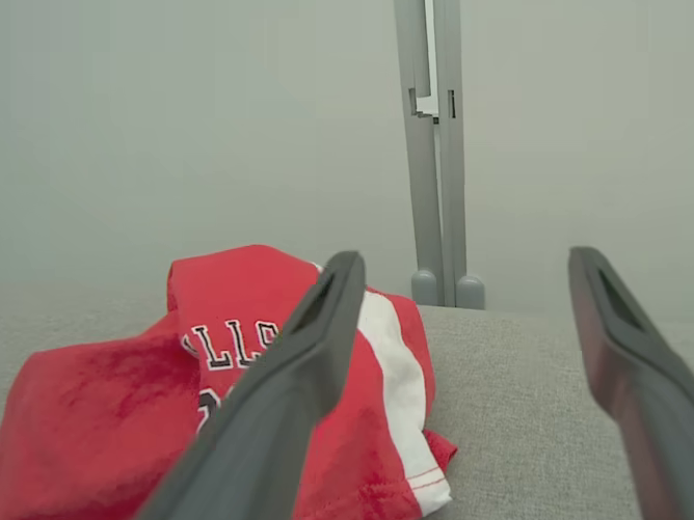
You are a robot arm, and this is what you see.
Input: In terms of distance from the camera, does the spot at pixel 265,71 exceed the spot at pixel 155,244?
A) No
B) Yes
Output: A
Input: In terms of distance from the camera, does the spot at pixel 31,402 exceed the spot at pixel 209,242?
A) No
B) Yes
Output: A
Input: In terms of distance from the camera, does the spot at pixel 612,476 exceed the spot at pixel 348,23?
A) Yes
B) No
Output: B
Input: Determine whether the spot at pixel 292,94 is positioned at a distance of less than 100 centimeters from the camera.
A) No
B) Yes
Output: B
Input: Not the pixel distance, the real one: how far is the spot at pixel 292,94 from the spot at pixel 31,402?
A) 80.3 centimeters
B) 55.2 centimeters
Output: B
